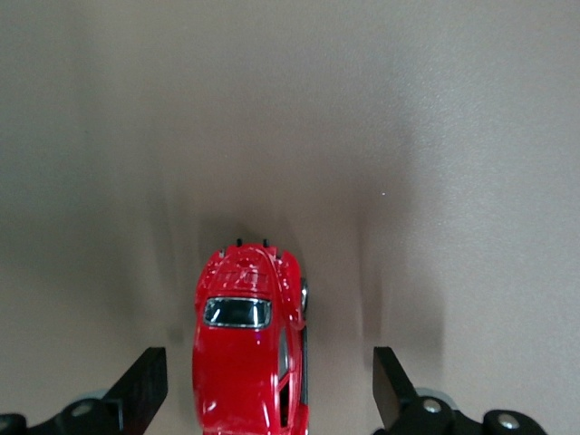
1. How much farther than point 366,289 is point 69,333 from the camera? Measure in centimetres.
3 centimetres.
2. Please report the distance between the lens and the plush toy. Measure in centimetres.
I can't spot any plush toy.
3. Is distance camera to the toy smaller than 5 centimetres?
Nope.
